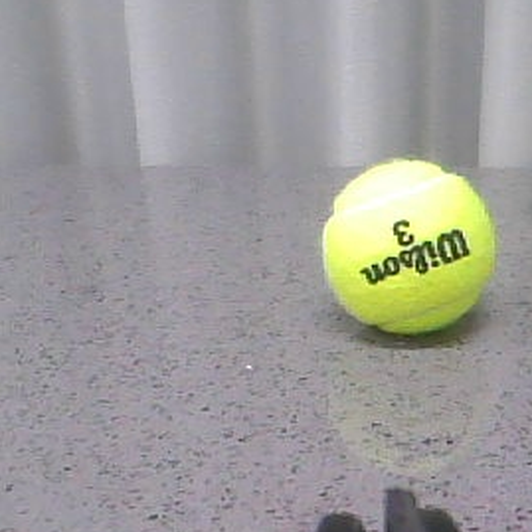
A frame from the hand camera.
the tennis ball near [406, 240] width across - 2.6 in
